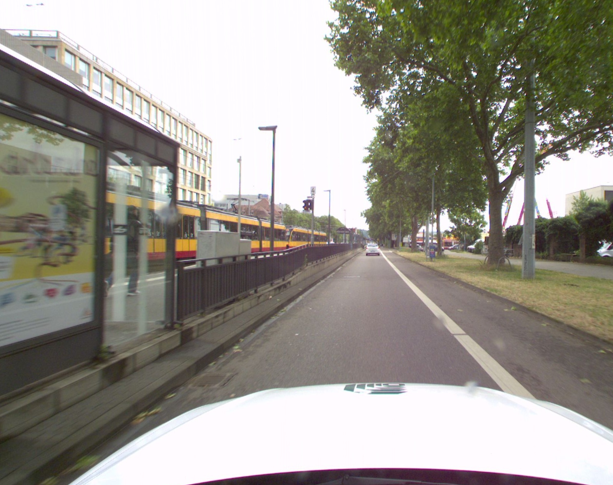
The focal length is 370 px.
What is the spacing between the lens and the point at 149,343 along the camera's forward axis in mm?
4901

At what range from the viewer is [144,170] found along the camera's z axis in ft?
16.5

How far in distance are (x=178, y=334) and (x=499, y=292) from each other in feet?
26.7

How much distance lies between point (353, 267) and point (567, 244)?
18.8 metres

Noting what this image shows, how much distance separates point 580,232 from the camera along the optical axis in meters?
24.3

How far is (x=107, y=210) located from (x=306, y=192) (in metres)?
15.6

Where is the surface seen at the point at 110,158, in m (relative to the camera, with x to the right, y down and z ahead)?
(-2.03, -0.88, 4.39)

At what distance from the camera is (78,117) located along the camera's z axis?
153 inches

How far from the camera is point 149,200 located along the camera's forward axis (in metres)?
5.06

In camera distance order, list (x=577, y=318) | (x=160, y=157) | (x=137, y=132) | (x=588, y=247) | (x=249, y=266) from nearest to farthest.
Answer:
(x=137, y=132) → (x=160, y=157) → (x=577, y=318) → (x=249, y=266) → (x=588, y=247)

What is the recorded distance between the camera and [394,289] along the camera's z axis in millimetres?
12293

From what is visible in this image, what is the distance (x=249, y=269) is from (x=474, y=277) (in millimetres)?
9545

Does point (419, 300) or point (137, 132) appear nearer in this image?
point (137, 132)

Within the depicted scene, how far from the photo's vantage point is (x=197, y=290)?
6303mm

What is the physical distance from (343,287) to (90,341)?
9.91m

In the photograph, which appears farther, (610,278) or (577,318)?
(610,278)

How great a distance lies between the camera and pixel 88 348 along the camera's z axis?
4020 millimetres

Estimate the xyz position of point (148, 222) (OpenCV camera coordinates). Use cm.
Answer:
(-186, -24, 491)

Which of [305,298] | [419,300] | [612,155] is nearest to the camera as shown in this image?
[419,300]

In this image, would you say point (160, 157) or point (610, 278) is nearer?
point (160, 157)

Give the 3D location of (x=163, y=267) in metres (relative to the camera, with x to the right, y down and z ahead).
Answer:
(-1.86, 0.33, 5.41)

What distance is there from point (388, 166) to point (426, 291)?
26334 millimetres

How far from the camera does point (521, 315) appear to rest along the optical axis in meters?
7.08
